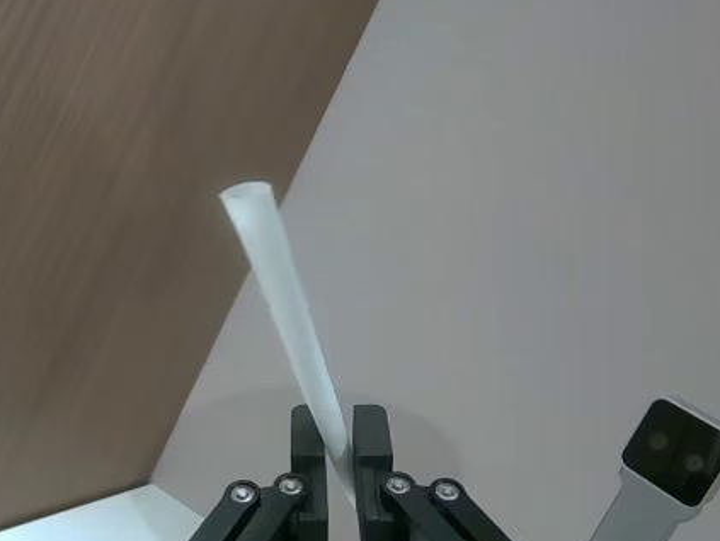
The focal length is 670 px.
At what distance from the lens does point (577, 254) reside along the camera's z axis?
707 millimetres

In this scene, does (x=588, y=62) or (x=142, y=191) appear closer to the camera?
(x=142, y=191)

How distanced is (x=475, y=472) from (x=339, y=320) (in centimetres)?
22.4

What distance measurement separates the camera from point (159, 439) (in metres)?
0.803

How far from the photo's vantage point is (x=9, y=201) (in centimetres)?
43.1

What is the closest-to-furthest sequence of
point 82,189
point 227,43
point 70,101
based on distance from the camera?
point 70,101 → point 82,189 → point 227,43

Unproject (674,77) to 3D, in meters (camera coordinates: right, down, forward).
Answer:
(0.312, -0.192, 0.689)

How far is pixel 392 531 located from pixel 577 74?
66.0 centimetres

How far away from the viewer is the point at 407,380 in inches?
29.69

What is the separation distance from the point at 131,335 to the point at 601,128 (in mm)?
520

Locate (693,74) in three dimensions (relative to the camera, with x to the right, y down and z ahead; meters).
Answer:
(0.328, -0.194, 0.684)

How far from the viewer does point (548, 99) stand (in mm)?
724

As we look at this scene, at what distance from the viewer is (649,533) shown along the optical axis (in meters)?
0.341

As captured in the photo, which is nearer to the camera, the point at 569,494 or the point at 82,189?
the point at 82,189

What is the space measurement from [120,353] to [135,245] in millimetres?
121

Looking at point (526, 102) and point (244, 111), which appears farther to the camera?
point (526, 102)

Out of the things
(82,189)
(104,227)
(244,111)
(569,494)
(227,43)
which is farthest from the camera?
(569,494)

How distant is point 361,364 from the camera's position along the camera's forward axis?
30.34 inches

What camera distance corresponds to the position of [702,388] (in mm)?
665

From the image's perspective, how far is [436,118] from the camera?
0.760 meters

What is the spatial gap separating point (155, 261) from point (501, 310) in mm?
363

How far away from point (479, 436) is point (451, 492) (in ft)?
1.960

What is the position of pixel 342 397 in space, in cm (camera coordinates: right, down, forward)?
(-2.1, 14.7, 77.7)
